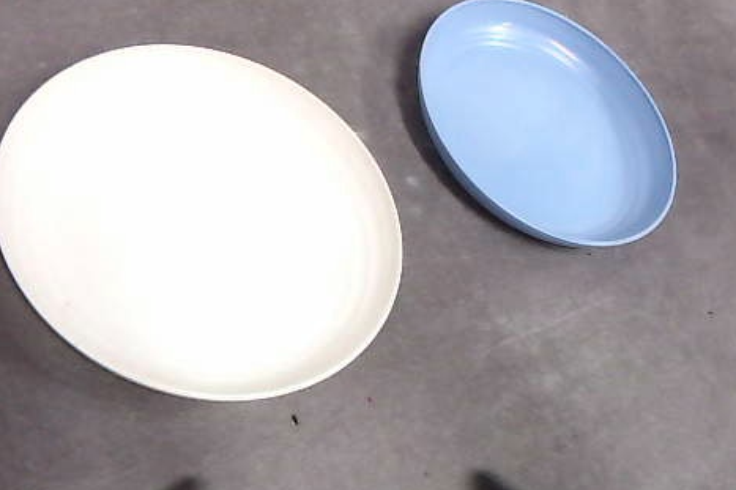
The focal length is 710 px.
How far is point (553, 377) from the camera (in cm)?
42.4
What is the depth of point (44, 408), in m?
0.313
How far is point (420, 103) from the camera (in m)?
0.475
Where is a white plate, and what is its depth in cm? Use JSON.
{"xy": [197, 218], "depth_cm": 37.4}
